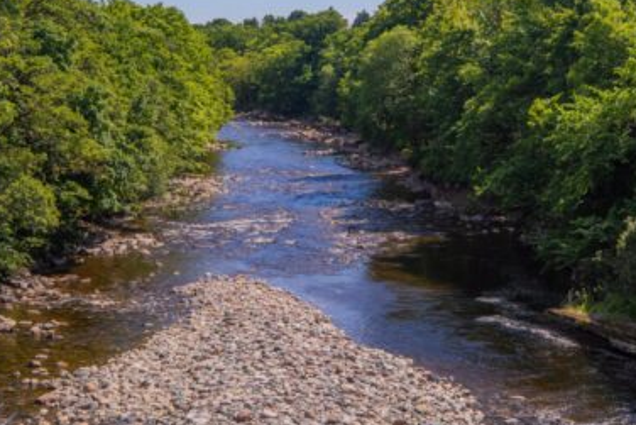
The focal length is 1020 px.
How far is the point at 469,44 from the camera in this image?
65.6m

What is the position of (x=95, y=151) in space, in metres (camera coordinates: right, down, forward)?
(-9.05, -2.49, 41.48)

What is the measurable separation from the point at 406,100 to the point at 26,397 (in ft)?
179

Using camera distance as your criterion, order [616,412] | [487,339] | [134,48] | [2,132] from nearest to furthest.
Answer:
[616,412], [487,339], [2,132], [134,48]

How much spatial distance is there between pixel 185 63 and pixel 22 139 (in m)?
33.7

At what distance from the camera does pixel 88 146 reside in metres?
41.2

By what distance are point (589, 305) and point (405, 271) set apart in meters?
8.94

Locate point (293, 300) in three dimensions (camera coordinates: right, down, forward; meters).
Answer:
(-0.88, 3.14, 36.95)

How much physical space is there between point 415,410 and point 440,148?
132 ft

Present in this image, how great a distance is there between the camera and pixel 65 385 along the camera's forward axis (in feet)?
89.8

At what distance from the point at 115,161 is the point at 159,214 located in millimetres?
12501

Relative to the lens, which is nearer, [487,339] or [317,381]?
[317,381]

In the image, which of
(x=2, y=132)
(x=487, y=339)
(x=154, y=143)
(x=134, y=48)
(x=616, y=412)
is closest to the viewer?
(x=616, y=412)

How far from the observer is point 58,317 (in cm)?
3499

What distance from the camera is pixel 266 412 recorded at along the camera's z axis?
25.1 meters

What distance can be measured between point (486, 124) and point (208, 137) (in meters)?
28.4

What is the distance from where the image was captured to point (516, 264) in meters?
44.7

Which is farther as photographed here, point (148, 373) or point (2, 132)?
point (2, 132)

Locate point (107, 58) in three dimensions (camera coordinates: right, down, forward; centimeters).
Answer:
(-1109, -811, 5337)

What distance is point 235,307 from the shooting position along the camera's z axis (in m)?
35.3

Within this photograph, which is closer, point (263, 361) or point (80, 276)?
point (263, 361)

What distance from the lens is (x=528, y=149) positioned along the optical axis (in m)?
46.6

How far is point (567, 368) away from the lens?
2987 cm
